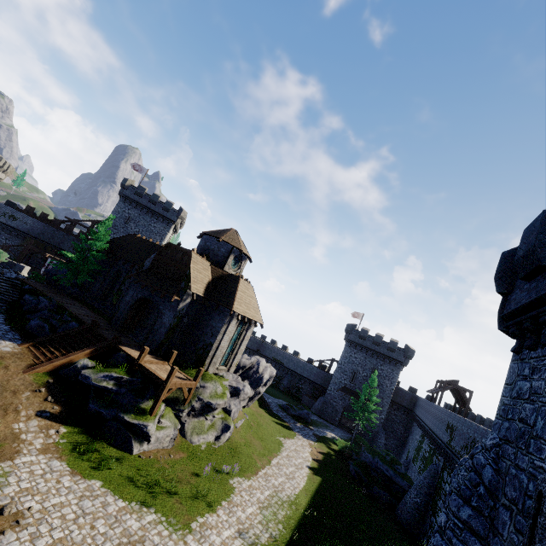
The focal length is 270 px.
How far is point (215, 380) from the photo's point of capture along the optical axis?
22.5 m

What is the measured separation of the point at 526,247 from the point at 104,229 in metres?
34.4

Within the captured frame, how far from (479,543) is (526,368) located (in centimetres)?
478

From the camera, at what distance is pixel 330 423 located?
45.8 metres

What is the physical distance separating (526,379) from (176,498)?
53.6 feet

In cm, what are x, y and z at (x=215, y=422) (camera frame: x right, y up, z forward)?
(-452, -1175, 2142)

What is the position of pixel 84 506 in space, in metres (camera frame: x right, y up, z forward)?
(-7.95, -9.82, 11.49)

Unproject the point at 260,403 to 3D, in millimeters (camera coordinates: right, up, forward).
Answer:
(-1655, -17409, 36531)

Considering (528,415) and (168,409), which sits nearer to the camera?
(528,415)

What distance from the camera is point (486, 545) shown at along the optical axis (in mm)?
6906

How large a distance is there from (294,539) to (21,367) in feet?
61.3

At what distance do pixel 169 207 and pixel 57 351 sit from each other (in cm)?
3552

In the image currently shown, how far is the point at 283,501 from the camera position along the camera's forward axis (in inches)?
725

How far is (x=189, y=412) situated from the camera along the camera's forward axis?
20125 millimetres

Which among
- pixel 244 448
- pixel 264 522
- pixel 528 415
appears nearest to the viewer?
pixel 528 415

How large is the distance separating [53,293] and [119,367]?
14005mm

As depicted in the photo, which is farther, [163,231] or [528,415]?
[163,231]

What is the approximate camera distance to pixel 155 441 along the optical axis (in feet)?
56.1

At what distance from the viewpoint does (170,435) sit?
1795 cm

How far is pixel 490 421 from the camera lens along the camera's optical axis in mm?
27141

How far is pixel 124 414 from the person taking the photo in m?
16.5

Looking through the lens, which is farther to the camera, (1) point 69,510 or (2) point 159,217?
(2) point 159,217

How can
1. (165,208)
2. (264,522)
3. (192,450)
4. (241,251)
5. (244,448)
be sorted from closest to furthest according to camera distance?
(264,522), (192,450), (244,448), (241,251), (165,208)
